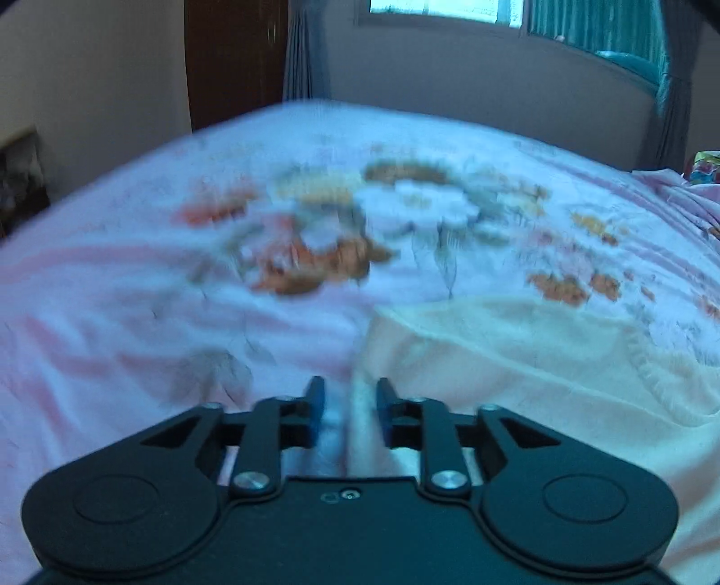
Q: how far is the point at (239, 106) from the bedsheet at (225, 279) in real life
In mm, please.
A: About 2023 mm.
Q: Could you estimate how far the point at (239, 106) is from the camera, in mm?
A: About 1743 mm.
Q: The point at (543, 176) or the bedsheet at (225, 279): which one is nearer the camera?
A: The bedsheet at (225, 279).
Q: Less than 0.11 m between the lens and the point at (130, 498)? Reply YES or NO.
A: YES.
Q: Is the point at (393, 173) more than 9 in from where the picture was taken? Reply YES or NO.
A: YES.
